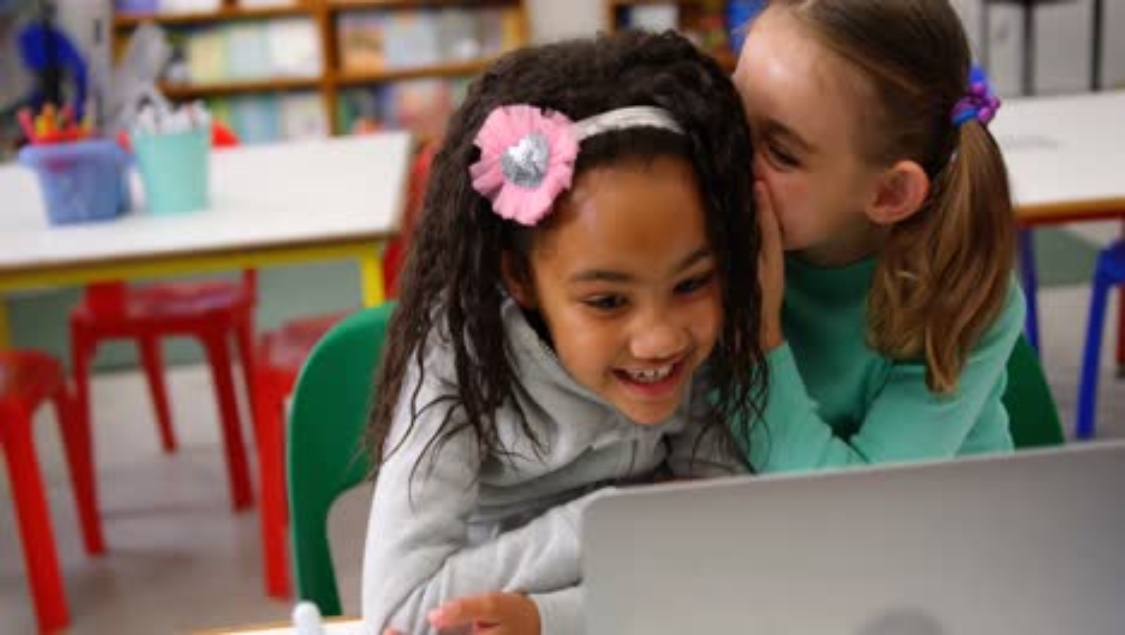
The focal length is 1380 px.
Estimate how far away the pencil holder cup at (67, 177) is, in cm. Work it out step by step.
Edge pixels: (17, 159), (130, 159)
True span ≈ 18.9 cm
Span in pixels = 130 − 17 = 113 px
Depth = focal length × true span / span in pixels = 1380 × 18.9 / 113 = 230.8 cm
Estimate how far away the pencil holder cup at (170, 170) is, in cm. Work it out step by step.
Edge pixels: (170, 133), (170, 213)
True span ≈ 13.7 cm
Span in pixels = 213 − 133 = 80 px
Depth = focal length × true span / span in pixels = 1380 × 13.7 / 80 = 236.3 cm
